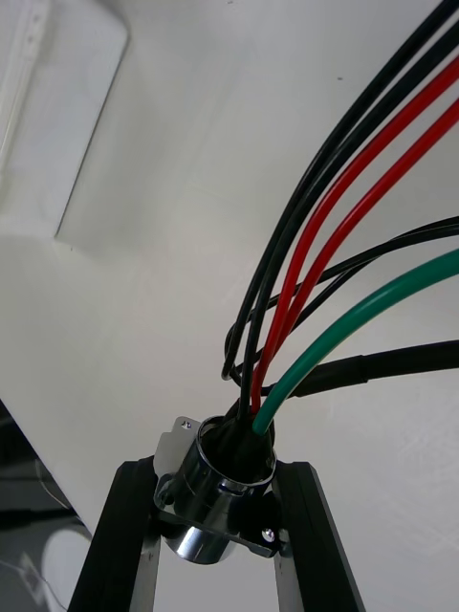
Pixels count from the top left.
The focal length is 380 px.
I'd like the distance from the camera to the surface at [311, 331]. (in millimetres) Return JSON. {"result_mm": 280}
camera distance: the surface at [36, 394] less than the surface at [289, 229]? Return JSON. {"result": false}
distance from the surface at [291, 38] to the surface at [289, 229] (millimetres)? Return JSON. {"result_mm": 278}
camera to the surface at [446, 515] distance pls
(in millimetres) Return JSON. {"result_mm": 233}
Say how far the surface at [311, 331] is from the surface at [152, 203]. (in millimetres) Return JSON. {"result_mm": 192}
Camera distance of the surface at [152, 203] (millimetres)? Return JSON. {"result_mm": 355}
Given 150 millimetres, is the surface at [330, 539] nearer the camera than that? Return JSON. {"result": true}
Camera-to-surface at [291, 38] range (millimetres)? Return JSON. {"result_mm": 284}
